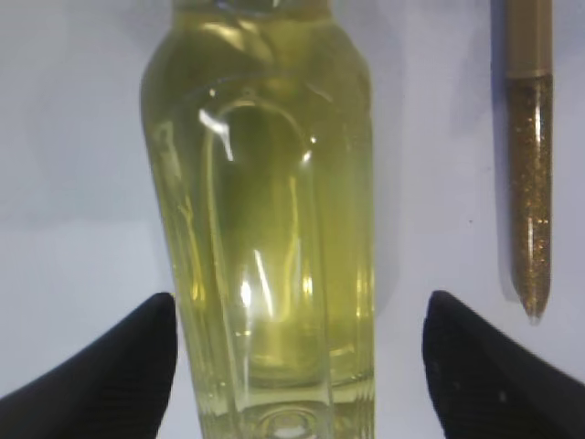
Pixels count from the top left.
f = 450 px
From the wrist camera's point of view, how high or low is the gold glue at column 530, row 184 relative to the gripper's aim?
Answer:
up by 2.1 cm
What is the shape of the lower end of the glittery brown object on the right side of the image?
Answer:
It tapers to a narrow point.
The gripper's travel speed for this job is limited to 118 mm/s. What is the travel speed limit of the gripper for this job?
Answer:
The travel speed limit is 118 mm/s.
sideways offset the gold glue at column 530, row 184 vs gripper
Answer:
right by 8.3 cm
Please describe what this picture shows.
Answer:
The picture shows a clear container of yellowish liquid on a pale surface, with a slender glittery brown object to its right and two dark, blurred gripper fingers at the lower corners.
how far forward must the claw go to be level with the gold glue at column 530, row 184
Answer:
roughly 5.5 cm
